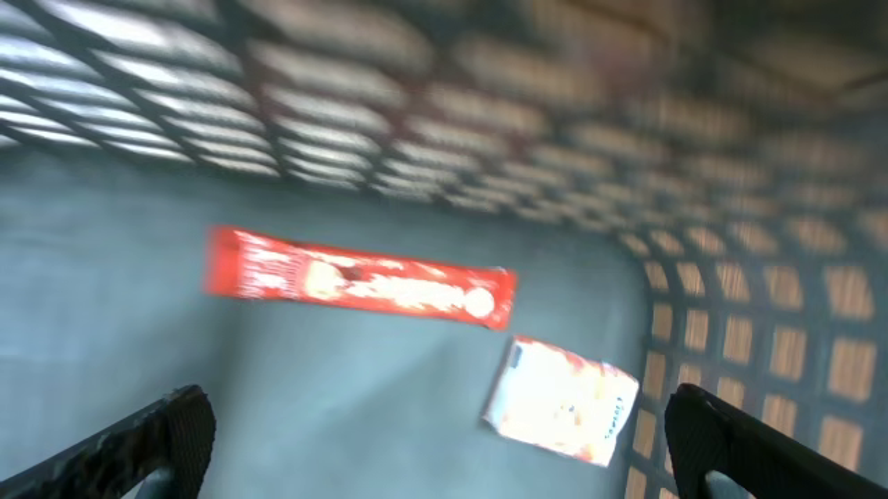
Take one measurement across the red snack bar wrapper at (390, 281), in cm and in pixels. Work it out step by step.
True span ≈ 15.8 cm
Endpoints: (211, 259), (513, 297)
Span in the image = √((513 − 211)² + (297 − 259)²) = 304 px
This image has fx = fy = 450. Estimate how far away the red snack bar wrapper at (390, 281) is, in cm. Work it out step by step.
Distance = focal length × true span ÷ span in the image = 450 × 15.8 ÷ 304 = 23.4 cm
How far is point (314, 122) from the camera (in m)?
0.133
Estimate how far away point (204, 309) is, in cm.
21.9
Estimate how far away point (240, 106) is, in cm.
12.6
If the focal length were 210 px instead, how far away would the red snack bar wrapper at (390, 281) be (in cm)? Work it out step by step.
Distance = focal length × true span ÷ span in the image = 210 × 15.8 ÷ 304 = 10.9 cm
